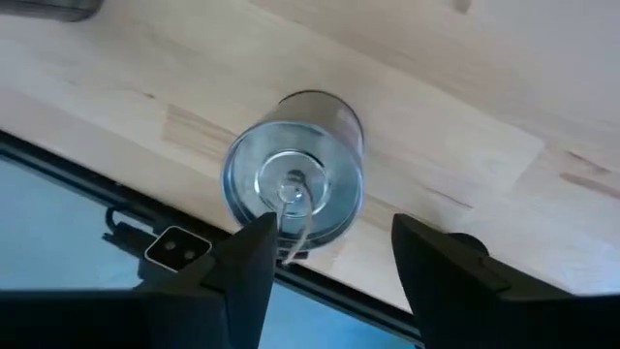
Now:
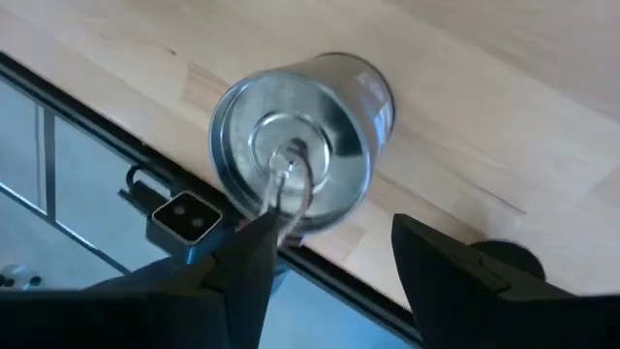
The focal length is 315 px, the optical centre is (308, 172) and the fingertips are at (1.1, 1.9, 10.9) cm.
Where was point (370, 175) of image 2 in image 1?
[362, 193]
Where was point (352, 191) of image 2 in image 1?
[348, 207]
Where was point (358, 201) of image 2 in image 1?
[356, 214]
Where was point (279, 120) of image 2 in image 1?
[282, 157]
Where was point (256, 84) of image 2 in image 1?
[259, 130]
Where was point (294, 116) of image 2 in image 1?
[294, 153]
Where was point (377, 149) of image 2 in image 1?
[363, 171]
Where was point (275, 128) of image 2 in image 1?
[279, 164]
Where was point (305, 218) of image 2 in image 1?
[311, 237]
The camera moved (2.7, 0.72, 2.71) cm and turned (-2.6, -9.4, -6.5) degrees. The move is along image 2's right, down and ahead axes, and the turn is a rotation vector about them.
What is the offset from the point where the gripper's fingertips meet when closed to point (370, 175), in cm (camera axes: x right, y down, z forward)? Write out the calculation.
In image 1: (362, 193)
Lens distortion: small
Corrected for the turn = (362, 193) rotated by (2.6, 9.4, 6.5) degrees = (415, 188)
Disparity in x = 415 - 370 = 45 px
Pixels from centre = 415 - 308 = 107 px
Depth = (focal length * move right - pixels from centre * move ahead) / disparity = (315 * 2.7 - 107 * 2.71) / 45 = (850.5 - 289.97) / 45 = 560.53 / 45 = 12.5 cm
Right of the camera = (x - centre x) * depth / focal length = (370 - 308) * 12.5 / 315 = 2.5 cm
Down from the camera = (y - centre y) * depth / focal length = (175 - 172) * 12.5 / 315 = 0.1 cm
Offset = (right, down, depth) - fingertips = (2.5, 0.1, 12.5) - (1.1, 1.9, 10.9) = (1.4, -1.8, 1.6) cm
Is that point where the fingertips would close? no
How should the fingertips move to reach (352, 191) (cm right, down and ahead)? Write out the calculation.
In image 1: (348, 207)
Lens distortion: small
Corrected for the turn = (348, 207) rotated by (2.6, 9.4, 6.5) degrees = (398, 201)
Disparity in x = 398 - 352 = 46 px
Pixels from centre = 398 - 308 = 90 px
Depth = (focal length * move right - pixels from centre * move ahead) / disparity = (315 * 2.7 - 90 * 2.71) / 46 = (850.5 - 243.9) / 46 = 606.6 / 46 = 13.2 cm
Right of the camera = (x - centre x) * depth / focal length = (352 - 308) * 13.2 / 315 = 1.8 cm
Down from the camera = (y - centre y) * depth / focal length = (191 - 172) * 13.2 / 315 = 0.8 cm
Offset = (right, down, depth) - fingertips = (1.8, 0.8, 13.2) - (1.1, 1.9, 10.9) = (0.7, -1.1, 2.3) cm
Is that point where the fingertips would close? no
